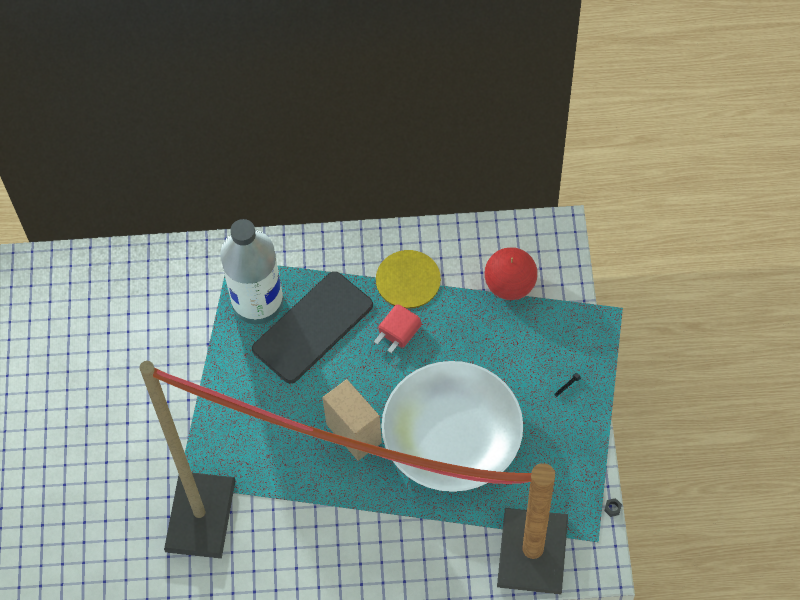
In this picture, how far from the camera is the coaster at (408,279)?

approx. 7.5 ft

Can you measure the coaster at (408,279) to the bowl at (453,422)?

approx. 0.7 ft

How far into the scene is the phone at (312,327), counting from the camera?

approx. 7.4 ft

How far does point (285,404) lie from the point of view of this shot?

approx. 7.2 ft

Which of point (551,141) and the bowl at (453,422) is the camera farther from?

point (551,141)

